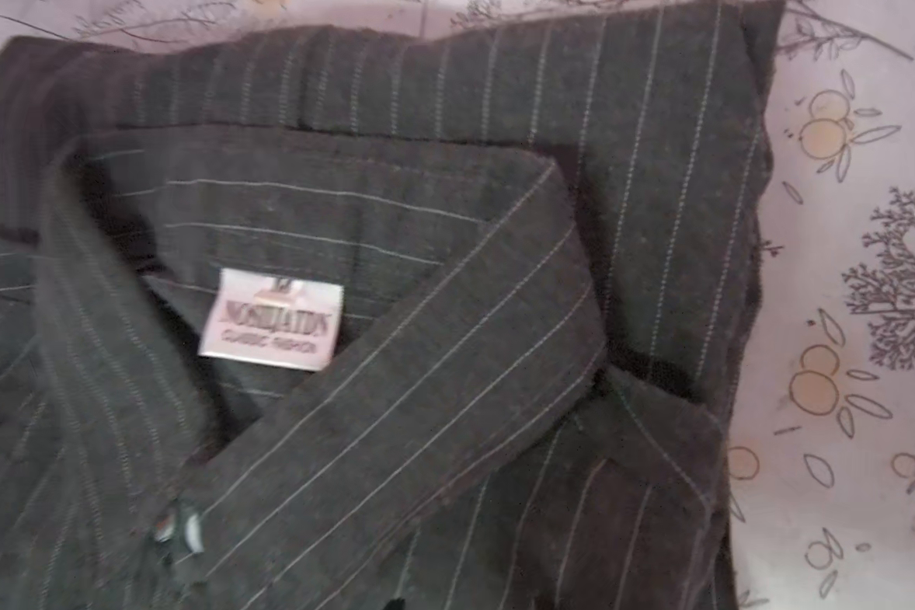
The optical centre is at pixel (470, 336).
How is the white label positioned relative to the camera? Give its x, y, z in inches, where the axes are x right, y up, z backward.
Answer: (-2.0, 0.1, -5.3)
